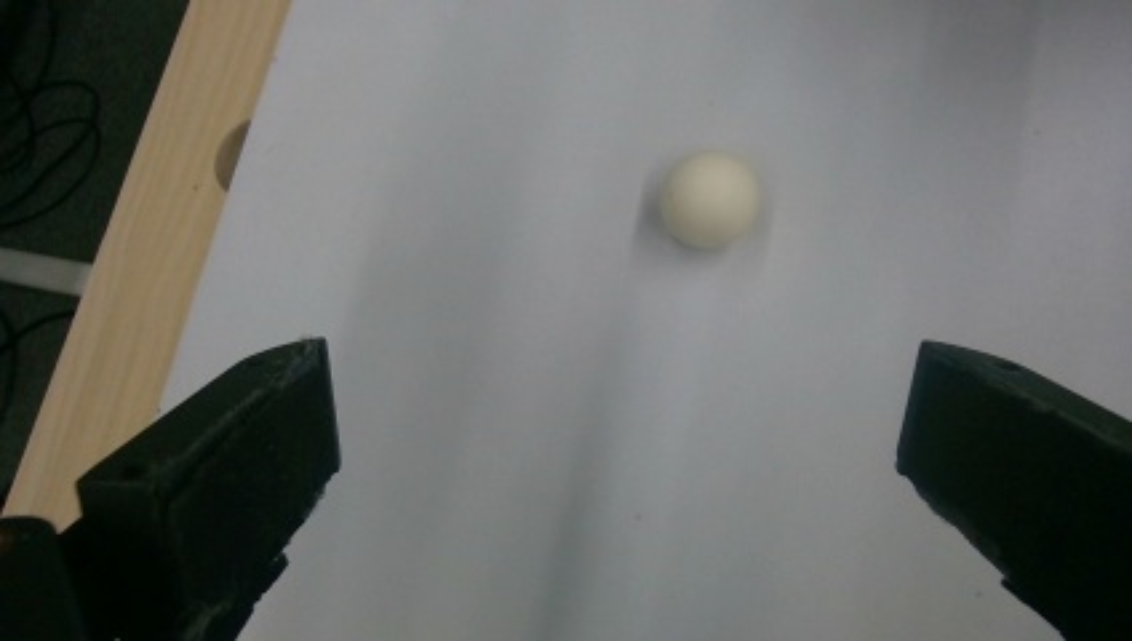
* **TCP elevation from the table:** 5.5 inches
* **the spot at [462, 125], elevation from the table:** 0.0 inches
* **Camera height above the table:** 10.0 inches
